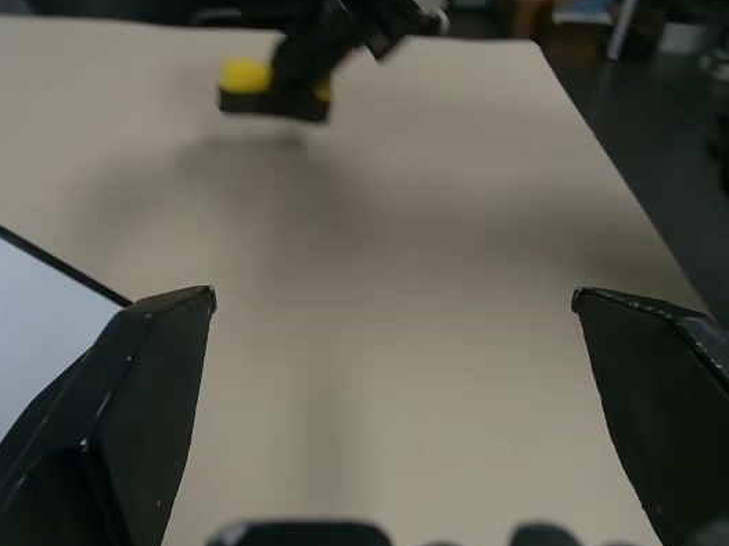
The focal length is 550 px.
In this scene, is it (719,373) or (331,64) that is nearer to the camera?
(719,373)

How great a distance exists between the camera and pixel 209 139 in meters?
0.37

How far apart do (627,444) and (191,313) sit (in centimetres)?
7.3

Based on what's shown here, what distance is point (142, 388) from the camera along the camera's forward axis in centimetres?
6.8

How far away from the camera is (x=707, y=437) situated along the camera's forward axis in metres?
0.07

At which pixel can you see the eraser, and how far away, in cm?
(262, 78), 30.1 cm

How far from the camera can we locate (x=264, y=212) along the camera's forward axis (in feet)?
1.02

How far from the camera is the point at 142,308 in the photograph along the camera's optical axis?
3.11 inches

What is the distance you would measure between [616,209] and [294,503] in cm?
26.6

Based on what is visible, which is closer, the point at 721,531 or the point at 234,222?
the point at 721,531

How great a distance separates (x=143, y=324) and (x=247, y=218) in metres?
0.24

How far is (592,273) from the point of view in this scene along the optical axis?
29.1cm

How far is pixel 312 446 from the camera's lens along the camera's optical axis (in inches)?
7.86

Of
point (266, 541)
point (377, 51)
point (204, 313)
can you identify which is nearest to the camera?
point (266, 541)

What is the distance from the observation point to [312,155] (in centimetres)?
36.0

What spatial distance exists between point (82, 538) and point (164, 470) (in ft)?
0.05

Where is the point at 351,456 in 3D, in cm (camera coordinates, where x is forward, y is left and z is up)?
(19.8, 0.5, -6.6)

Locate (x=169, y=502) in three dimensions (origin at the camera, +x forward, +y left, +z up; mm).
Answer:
(78, 28, -33)
